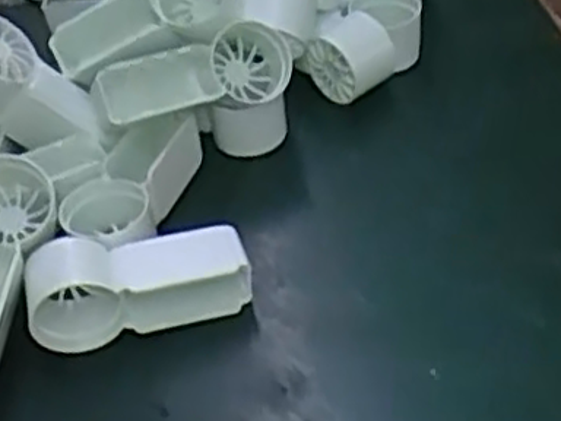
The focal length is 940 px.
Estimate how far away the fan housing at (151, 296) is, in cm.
40.9
